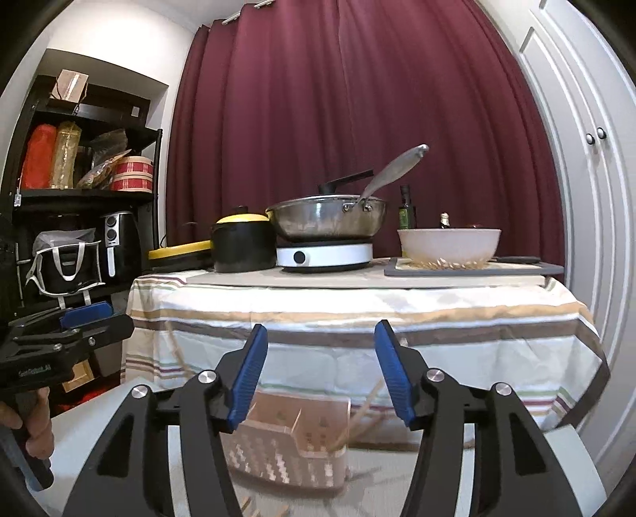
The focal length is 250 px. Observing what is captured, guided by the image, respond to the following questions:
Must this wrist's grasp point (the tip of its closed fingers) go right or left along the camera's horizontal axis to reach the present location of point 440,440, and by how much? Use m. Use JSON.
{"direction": "right", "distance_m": 0.032}

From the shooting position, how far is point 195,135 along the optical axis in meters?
1.02

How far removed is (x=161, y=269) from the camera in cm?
71.9

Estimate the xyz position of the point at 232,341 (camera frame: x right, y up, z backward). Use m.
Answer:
(-0.190, -0.156, -0.483)

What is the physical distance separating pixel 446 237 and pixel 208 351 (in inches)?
22.67

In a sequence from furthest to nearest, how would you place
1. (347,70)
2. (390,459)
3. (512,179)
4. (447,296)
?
(347,70), (512,179), (447,296), (390,459)

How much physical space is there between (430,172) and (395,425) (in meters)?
0.83

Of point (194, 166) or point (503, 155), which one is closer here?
point (503, 155)

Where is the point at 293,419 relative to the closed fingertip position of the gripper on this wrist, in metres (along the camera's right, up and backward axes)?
(-0.038, -0.164, -0.148)

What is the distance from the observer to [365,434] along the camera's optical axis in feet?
1.10

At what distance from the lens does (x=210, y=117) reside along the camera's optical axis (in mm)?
1016

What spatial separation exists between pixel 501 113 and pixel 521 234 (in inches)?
17.46

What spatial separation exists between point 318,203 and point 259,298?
234mm

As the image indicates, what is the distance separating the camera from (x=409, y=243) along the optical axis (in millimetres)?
475

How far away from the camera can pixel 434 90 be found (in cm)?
70.2

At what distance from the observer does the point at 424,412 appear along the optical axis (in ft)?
0.21

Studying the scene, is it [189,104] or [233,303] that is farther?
[189,104]

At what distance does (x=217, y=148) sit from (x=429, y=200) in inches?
40.36

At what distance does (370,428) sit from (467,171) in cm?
87.9

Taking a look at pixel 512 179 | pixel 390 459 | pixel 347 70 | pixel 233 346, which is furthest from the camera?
pixel 347 70

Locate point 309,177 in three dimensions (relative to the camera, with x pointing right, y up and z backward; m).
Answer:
(-0.046, 0.373, -0.950)

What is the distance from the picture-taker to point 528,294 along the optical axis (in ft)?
1.01

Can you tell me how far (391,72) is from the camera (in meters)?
0.74

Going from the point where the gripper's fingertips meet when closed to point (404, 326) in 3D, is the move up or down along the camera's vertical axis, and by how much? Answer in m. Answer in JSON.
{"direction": "down", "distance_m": 0.055}

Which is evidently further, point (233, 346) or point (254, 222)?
point (254, 222)

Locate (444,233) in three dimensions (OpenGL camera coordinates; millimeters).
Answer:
(221, 62, -394)

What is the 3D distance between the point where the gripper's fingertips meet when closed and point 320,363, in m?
0.32
